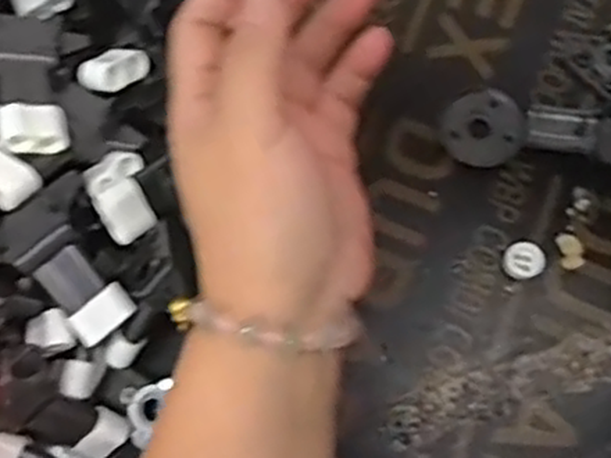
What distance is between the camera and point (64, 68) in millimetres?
369

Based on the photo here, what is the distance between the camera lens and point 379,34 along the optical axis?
0.35m

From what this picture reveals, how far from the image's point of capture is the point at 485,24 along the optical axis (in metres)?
0.45

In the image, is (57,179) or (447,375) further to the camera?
(447,375)

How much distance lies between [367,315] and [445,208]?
68mm

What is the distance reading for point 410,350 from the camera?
1.338 ft

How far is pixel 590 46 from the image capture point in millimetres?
450

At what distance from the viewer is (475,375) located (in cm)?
40.5

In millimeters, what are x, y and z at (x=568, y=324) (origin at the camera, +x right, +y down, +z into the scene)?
(128, 46, 414)

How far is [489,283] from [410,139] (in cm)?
8.3

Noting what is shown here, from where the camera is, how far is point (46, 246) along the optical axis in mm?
351

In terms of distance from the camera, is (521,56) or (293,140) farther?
(521,56)

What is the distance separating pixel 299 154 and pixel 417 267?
5.38 inches

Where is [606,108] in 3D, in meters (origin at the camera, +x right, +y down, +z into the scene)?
(0.153, -0.061, 0.433)

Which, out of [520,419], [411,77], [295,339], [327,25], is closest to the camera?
[295,339]

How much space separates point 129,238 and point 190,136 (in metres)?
0.07

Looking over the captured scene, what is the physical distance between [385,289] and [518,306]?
0.214 feet

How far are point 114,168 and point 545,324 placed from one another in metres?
0.22

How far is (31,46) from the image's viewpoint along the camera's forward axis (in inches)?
14.39

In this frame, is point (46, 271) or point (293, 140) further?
point (46, 271)

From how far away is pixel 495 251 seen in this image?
420 mm

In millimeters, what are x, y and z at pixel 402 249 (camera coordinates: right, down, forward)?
(48, 10, 419)

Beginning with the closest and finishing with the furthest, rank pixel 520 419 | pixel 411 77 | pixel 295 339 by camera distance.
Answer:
pixel 295 339
pixel 520 419
pixel 411 77
